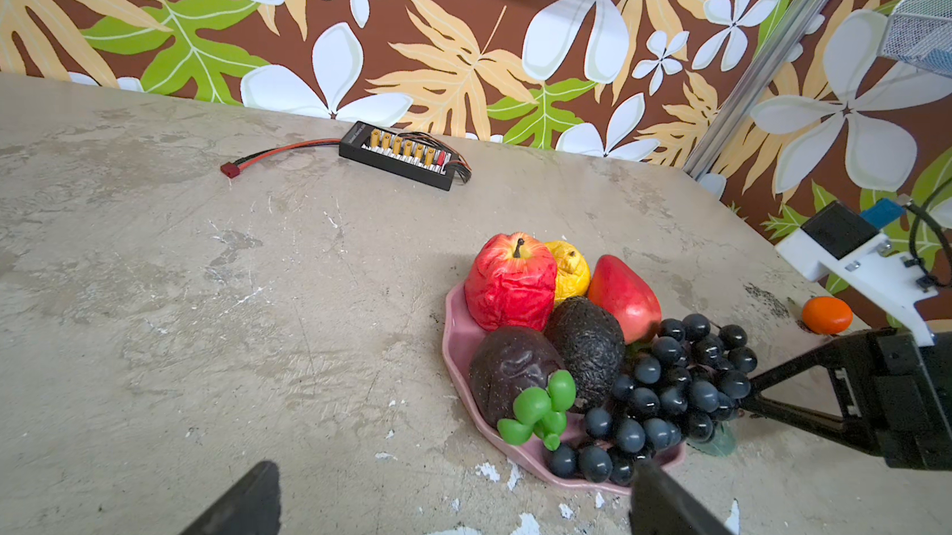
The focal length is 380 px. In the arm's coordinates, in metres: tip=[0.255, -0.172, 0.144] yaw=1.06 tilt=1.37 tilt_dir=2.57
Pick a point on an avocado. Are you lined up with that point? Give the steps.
Avocado: pixel (588, 352)
Spot straight below the gripper: below the image
Error right in the image ≈ 0.112 m
Error up in the image ≈ 0.121 m
Image right, in the arm's axes = (cos(yaw), sin(yaw)) = (cos(1.06), sin(1.06)) = (0.489, 0.872)
Image up, in the arm's axes = (-sin(yaw), cos(yaw)) = (-0.872, 0.489)
Move = error right * image right + error up * image up = 0.112 * (0.489, 0.872) + 0.121 * (-0.872, 0.489) = (-0.051, 0.157) m
Goal = tip + move = (0.255, -0.172) + (-0.051, 0.157) = (0.204, -0.015) m
Length of the move = sqrt((-0.051)^2 + 0.157^2) = 0.165 m
Lined up (within 0.02 m)? 0.165 >= 0.02, so no
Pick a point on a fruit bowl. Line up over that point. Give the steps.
Fruit bowl: pixel (459, 340)
Spot straight below the gripper: below the image
Error right in the image ≈ 0.036 m
Error up in the image ≈ 0.149 m
Image right, in the arm's axes = (cos(yaw), sin(yaw)) = (cos(1.06), sin(1.06)) = (0.489, 0.872)
Image up, in the arm's axes = (-sin(yaw), cos(yaw)) = (-0.872, 0.489)
Move = error right * image right + error up * image up = 0.036 * (0.489, 0.872) + 0.149 * (-0.872, 0.489) = (-0.112, 0.104) m
Goal = tip + move = (0.255, -0.172) + (-0.112, 0.104) = (0.143, -0.068) m
Length of the move = sqrt((-0.112)^2 + 0.104^2) = 0.153 m
Lined up before moving (within 0.02 m)? 0.153 >= 0.02, so no
